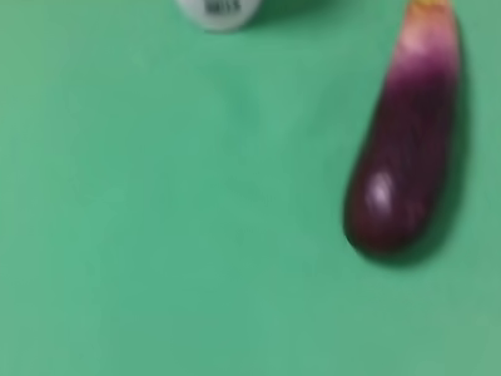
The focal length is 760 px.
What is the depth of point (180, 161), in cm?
38.8
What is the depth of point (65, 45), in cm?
41.9
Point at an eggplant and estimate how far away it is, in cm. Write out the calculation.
Location: (405, 138)
Edge pixels: (376, 104), (452, 129)
Size in pixels = √((452 - 376)² + (129 - 104)²) = 80 px
True size ≈ 3.6 cm
Distance = focal length · true size / size in pixels = 760 · 3.6 / 80 = 34.2 cm
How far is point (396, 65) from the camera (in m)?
0.366
